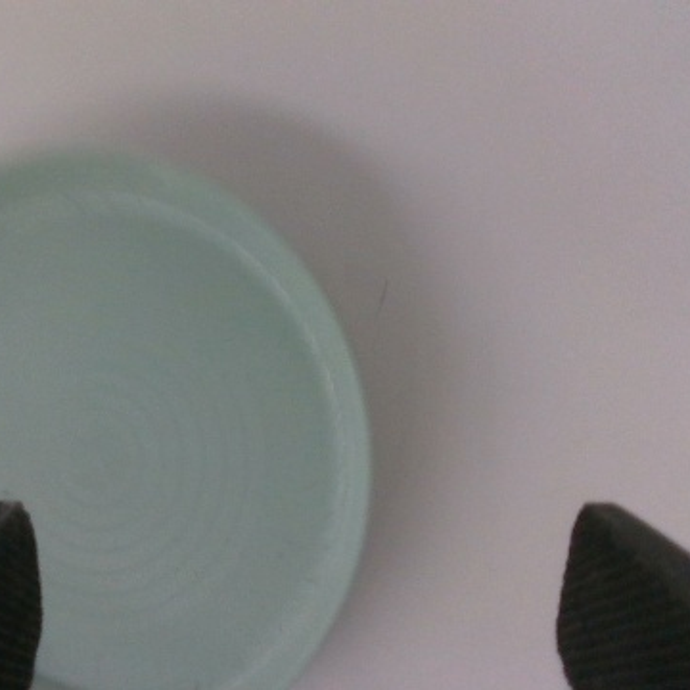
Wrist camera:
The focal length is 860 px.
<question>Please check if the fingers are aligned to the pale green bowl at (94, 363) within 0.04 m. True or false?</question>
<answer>false</answer>
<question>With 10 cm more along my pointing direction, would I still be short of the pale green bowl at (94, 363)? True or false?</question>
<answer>true</answer>
